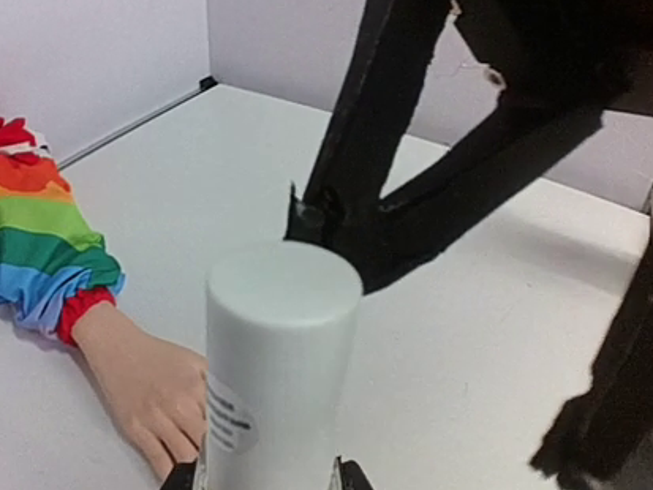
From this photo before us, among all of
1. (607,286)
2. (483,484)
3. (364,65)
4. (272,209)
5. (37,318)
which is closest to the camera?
(364,65)

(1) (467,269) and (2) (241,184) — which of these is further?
(2) (241,184)

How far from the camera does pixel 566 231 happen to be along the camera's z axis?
1.923ft

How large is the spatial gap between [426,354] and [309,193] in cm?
38.4

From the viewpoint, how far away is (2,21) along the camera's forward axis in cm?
52.7

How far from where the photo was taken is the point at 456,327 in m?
0.467

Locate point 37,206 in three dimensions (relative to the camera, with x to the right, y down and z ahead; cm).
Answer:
(-25.9, -3.2, 43.4)

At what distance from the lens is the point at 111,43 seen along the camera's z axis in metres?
0.697

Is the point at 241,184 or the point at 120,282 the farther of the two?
the point at 241,184

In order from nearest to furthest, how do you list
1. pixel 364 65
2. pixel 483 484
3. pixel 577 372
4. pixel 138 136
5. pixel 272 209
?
pixel 364 65 → pixel 483 484 → pixel 577 372 → pixel 272 209 → pixel 138 136

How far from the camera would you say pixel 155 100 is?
0.829m

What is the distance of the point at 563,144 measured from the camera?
10.8cm

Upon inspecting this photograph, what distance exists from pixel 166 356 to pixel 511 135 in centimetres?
34.2

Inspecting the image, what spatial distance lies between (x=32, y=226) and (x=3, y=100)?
0.877ft

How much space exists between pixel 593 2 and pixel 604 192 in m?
0.670

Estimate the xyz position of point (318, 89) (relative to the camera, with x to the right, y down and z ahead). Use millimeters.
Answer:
(-11, -247, 834)

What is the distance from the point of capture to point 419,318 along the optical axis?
0.475 meters

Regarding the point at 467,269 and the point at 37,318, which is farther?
the point at 467,269

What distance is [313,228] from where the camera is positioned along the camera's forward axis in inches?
3.25

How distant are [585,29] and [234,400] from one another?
100mm

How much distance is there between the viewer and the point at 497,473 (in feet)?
1.166

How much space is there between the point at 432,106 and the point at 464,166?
2.234ft

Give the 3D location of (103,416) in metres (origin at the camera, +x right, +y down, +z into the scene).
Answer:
(-0.168, 0.134, 0.374)
